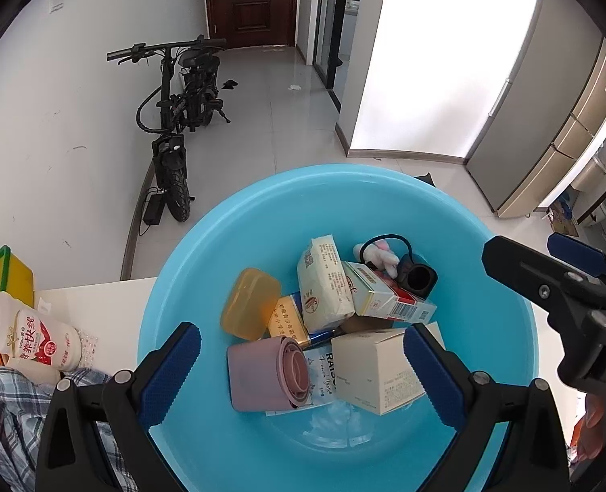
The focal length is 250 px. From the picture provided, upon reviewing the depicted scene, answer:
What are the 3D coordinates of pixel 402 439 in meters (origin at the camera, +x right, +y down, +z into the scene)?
(0.100, 0.191, 0.175)

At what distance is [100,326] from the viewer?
0.730ft

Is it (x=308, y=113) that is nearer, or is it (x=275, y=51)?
(x=308, y=113)

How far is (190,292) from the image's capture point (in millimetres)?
151

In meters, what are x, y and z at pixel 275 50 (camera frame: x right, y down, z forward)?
(-0.378, -2.717, 2.636)

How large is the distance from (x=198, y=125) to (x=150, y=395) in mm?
1564

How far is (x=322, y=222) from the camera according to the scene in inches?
8.47

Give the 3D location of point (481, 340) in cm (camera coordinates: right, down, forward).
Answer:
(17.1, 8.8, 17.8)

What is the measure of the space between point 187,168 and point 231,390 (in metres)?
1.474

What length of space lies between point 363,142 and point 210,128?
1.073m

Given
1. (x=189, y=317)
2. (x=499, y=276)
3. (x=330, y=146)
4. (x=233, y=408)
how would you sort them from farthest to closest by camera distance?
1. (x=330, y=146)
2. (x=233, y=408)
3. (x=189, y=317)
4. (x=499, y=276)

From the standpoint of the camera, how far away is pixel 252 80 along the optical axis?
204.8 cm

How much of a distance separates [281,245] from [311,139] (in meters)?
1.502

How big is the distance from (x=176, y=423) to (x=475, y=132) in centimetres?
197.0

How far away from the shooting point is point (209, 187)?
128.3cm

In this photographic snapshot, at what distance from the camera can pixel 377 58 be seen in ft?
2.941

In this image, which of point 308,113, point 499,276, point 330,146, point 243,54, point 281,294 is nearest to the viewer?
point 499,276

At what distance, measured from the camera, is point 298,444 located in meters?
0.178

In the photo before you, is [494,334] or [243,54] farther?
[243,54]

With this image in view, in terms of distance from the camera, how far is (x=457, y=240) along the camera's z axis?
196 millimetres

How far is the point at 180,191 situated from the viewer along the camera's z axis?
3.156 feet

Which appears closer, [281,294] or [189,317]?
[189,317]

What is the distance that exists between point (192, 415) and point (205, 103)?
1623mm
